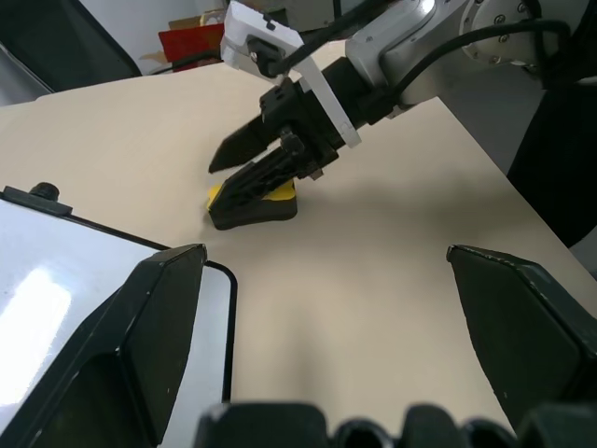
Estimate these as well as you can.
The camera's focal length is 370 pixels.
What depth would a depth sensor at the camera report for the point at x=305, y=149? 24.1 cm
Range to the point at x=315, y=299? 22.0 cm
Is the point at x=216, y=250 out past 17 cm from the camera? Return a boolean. true
